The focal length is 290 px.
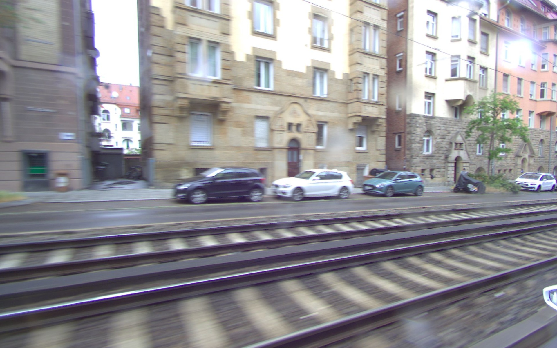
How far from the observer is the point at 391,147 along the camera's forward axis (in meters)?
25.6

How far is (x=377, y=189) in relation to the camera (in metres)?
16.2

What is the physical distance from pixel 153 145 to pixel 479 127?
2500 cm

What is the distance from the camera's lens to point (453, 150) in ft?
87.6

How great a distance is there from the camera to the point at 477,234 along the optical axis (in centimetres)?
669

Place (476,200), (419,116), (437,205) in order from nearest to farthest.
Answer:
(437,205) < (476,200) < (419,116)

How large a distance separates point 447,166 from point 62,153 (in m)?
28.7

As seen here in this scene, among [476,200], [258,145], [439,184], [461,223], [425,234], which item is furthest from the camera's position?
[439,184]

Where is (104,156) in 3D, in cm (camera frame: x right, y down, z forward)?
(-1494, -161, 2417)

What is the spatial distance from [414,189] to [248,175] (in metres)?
10.9

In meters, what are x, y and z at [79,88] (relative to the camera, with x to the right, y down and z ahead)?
(-9.48, -3.97, 13.46)

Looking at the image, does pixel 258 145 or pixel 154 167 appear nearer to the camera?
pixel 154 167

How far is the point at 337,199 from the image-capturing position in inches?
493

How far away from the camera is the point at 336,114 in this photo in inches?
788

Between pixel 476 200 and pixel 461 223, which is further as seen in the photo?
pixel 476 200

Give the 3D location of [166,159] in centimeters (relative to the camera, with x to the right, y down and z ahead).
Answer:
(-591, -84, 1473)

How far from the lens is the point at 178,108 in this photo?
573 inches

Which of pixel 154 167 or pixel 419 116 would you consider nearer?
pixel 154 167

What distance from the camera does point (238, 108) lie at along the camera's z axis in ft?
54.3

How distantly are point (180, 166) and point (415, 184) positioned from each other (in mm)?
13792

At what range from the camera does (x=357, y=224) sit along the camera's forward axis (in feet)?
25.9

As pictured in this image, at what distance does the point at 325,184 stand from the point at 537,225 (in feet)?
25.6

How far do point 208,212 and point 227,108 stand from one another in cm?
952
